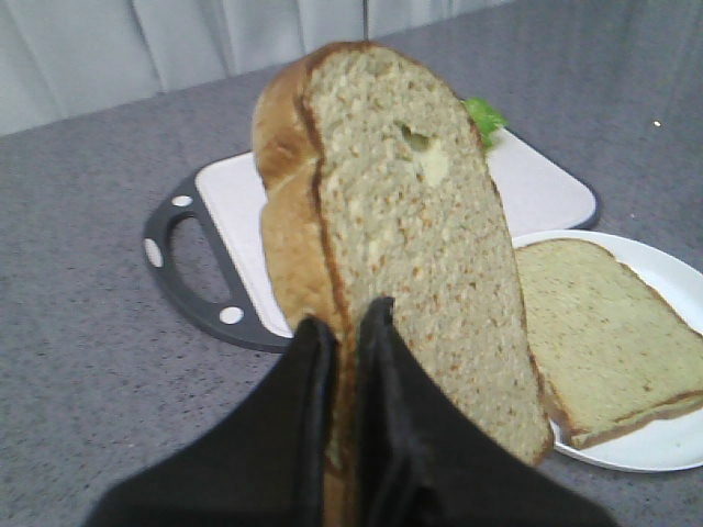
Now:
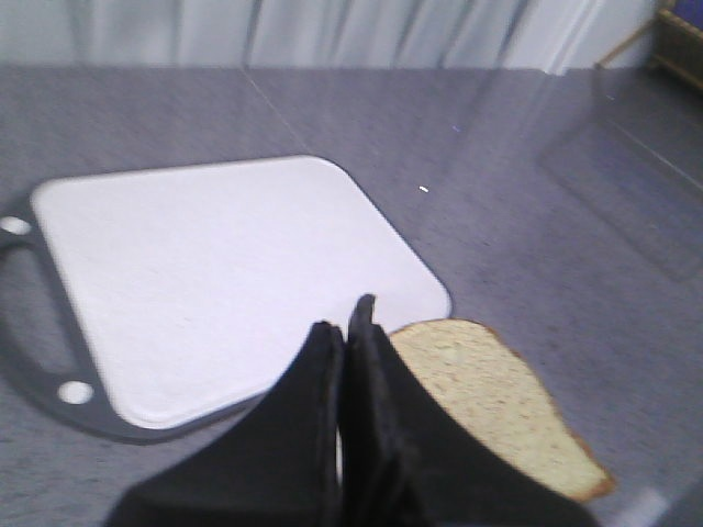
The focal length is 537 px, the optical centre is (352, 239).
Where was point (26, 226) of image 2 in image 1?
[190, 200]
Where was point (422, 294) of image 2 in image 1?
[568, 201]
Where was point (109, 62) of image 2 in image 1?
[250, 68]
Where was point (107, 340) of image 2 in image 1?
[255, 275]
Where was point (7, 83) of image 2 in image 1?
[173, 103]
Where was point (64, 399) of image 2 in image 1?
[223, 321]
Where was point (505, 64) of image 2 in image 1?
out of view
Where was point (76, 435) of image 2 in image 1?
[234, 349]
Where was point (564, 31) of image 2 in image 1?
out of view
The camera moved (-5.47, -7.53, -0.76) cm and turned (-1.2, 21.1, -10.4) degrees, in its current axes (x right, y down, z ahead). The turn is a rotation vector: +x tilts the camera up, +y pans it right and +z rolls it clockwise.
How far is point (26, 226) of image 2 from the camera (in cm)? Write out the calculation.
Match in image 1: (190, 200)
Lens distortion: small
Without the rotation = (190, 200) rotated by (1.2, -21.1, 10.4) degrees = (-51, 124)
Shift in y = 124 - 226 = -102 px
Pixels from centre = 124 - 239 = -115 px
Depth = (focal length * move down - pixels from centre * move ahead) / shift = (537 * (-7.53) - (-115) * (-0.76)) / (-102) = (-4043.61 - 87.4) / (-102) = -4131.01 / (-102) = 40.5 cm
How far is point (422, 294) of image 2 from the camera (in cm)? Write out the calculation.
Match in image 1: (568, 201)
Lens distortion: small
Without the rotation = (568, 201) rotated by (1.2, -21.1, 10.4) degrees = (365, 212)
Shift in y = 212 - 294 = -82 px
Pixels from centre = 212 - 239 = -27 px
Depth = (focal length * move down - pixels from centre * move ahead) / shift = (537 * (-7.53) - (-27) * (-0.76)) / (-82) = (-4043.61 - 20.52) / (-82) = -4064.13 / (-82) = 49.6 cm
